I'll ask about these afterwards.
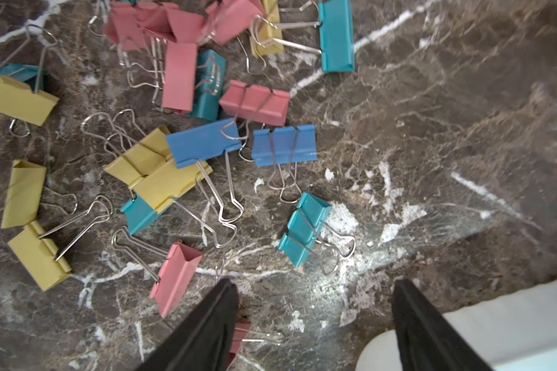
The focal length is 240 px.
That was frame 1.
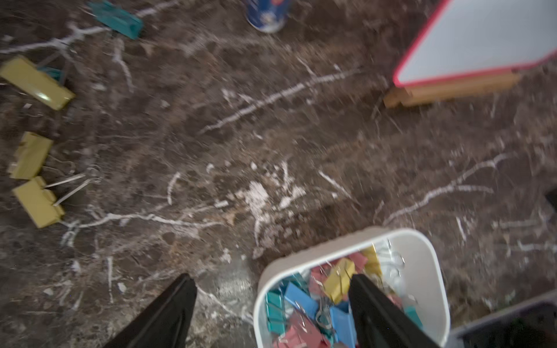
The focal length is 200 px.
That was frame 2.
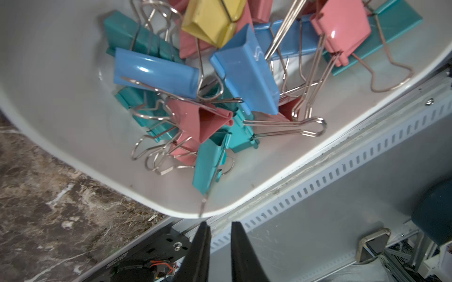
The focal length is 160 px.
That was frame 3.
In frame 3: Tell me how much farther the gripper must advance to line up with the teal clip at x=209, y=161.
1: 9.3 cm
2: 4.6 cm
2
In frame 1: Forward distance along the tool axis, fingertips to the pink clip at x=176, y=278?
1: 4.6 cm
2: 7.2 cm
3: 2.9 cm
2
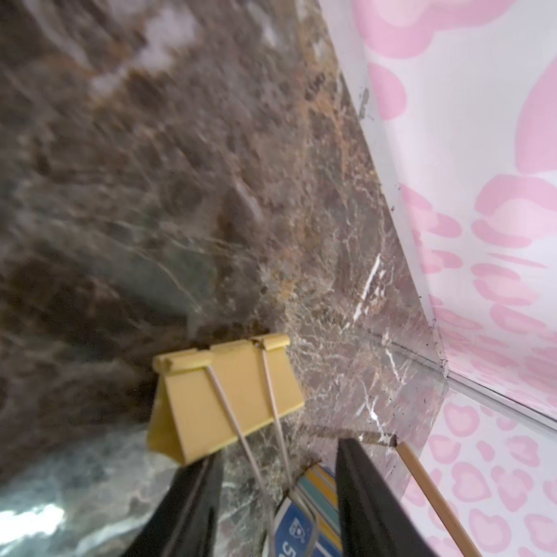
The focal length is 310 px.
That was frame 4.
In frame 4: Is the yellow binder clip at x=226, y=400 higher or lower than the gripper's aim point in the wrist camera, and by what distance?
Up: 1.7 cm
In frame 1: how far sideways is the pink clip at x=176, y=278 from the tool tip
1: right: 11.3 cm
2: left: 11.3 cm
2
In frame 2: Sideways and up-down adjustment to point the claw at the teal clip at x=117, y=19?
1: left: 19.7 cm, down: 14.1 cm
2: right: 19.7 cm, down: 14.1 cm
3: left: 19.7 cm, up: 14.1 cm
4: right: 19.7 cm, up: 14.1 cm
3
